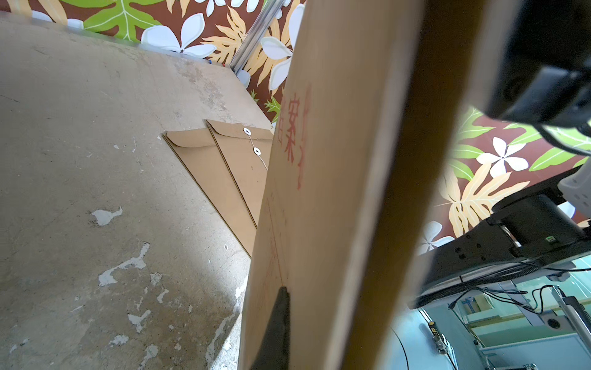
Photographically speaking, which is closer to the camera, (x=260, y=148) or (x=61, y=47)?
(x=61, y=47)

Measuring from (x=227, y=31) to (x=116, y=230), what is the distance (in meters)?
0.642

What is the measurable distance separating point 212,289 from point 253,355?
0.225 meters

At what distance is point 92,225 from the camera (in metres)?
0.252

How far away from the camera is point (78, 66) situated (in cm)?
34.5

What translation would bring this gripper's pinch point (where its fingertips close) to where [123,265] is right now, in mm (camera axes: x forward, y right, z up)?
(157, -207, -45)

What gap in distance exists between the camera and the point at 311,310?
0.206 ft

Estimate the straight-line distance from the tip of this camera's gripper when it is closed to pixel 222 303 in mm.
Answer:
266

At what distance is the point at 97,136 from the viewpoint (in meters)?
0.308

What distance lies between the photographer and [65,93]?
0.308 metres

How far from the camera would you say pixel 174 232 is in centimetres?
31.2

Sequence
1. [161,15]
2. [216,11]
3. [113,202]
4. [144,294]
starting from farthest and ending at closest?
[216,11] → [161,15] → [113,202] → [144,294]

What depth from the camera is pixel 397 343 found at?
1.857 feet

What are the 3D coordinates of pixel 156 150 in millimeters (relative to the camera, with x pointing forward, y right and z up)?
(365, -241, 52)

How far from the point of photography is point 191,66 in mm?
576

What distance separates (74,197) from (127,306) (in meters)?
0.140

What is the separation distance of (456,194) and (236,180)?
62.9 cm

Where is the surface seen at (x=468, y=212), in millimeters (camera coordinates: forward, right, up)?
(615, 518, -86)

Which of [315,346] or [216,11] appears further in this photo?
[216,11]

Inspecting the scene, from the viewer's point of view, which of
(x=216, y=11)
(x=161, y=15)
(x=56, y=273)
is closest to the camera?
(x=56, y=273)

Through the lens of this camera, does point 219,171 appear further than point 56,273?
Yes

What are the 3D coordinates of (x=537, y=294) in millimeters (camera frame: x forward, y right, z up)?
(607, 717, -308)

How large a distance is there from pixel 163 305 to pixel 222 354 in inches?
3.92

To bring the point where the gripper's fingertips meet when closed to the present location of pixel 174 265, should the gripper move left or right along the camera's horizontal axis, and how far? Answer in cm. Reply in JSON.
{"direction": "left", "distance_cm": 16.7}

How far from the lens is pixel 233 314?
0.311 meters

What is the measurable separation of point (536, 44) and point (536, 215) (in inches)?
13.78

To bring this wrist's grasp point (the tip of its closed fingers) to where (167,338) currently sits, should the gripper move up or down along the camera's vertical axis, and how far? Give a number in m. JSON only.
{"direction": "down", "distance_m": 0.124}
